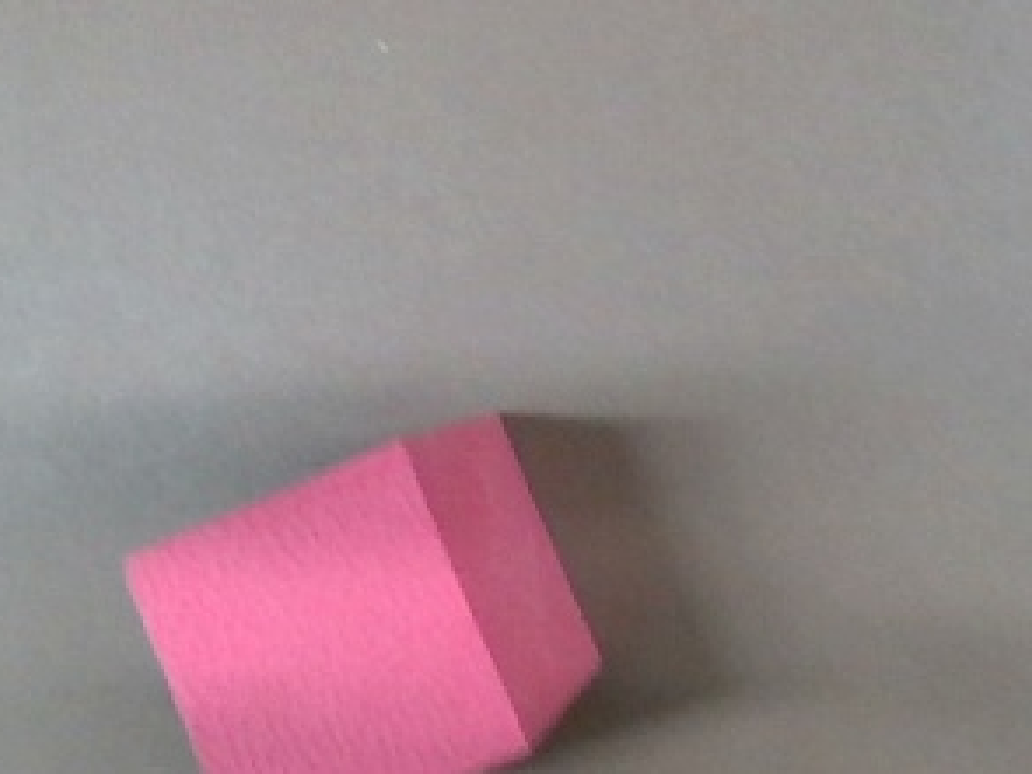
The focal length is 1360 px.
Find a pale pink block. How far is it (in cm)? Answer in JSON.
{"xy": [369, 635], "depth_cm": 24.0}
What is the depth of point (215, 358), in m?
0.310
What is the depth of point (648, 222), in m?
0.288
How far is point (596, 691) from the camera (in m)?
0.292
